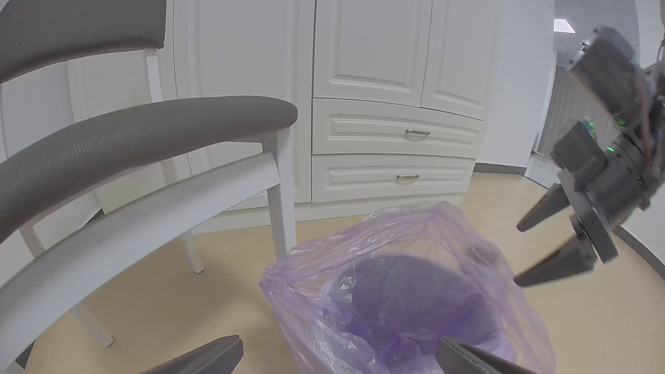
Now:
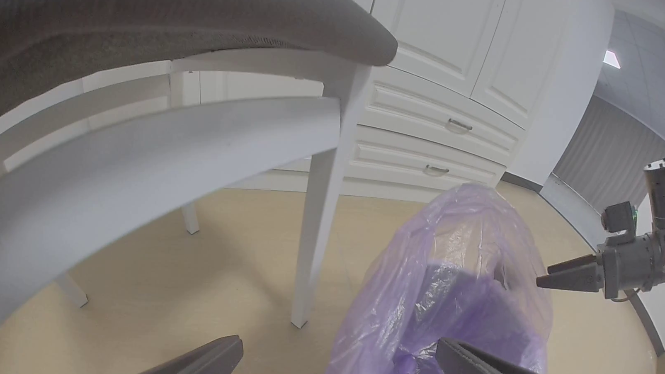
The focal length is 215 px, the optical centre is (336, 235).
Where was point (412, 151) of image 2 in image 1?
[380, 166]
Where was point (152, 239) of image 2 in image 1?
[164, 282]
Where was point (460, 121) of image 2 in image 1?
[417, 129]
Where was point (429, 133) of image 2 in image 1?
[391, 147]
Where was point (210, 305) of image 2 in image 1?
[220, 329]
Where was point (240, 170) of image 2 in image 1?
[213, 210]
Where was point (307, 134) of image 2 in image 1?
[253, 181]
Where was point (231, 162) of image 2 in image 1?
[208, 207]
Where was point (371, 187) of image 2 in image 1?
[351, 206]
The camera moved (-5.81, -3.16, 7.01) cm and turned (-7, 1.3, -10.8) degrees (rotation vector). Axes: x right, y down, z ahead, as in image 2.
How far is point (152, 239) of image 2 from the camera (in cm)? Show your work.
Same point in image 1: (164, 282)
Lens distortion: too large to triangulate
Estimated depth ≈ 45.0 cm
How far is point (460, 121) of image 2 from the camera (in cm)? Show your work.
Same point in image 1: (417, 129)
Lens distortion: too large to triangulate
Estimated depth ≈ 61.9 cm
